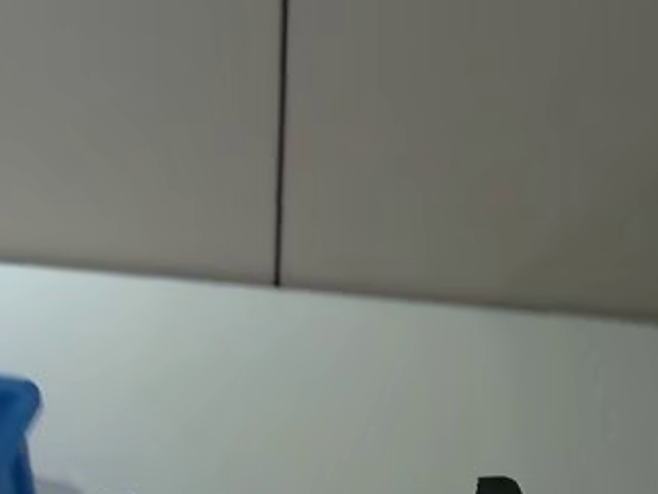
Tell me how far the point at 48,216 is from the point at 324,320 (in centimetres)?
22.2

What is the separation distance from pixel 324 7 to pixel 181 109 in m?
0.118

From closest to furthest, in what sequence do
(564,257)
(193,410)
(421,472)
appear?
(421,472)
(193,410)
(564,257)

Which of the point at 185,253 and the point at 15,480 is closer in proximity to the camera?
the point at 15,480

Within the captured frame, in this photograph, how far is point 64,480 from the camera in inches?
16.16

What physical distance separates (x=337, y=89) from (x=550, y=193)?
0.518 ft

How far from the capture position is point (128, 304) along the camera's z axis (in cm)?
56.3

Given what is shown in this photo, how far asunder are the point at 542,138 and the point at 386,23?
0.407ft

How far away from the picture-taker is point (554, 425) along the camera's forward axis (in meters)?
0.475

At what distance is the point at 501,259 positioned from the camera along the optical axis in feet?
1.886

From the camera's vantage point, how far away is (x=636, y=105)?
517 millimetres

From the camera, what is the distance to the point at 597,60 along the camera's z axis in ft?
1.663

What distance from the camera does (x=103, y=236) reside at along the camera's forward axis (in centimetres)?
59.8

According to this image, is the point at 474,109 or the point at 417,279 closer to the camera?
the point at 474,109

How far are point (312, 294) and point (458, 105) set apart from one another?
0.167 metres

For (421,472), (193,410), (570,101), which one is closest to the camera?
(421,472)

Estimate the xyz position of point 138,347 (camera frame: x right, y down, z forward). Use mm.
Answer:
(-124, 66, 517)

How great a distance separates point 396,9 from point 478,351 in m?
0.223

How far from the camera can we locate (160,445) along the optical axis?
43.9 centimetres

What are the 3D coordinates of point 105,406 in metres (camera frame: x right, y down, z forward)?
(-0.132, 0.094, 0.464)

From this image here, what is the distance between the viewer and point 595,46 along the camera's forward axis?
1.652ft

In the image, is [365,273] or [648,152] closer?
[648,152]

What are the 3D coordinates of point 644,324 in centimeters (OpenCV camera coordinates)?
(22.1, 5.6, 57.6)
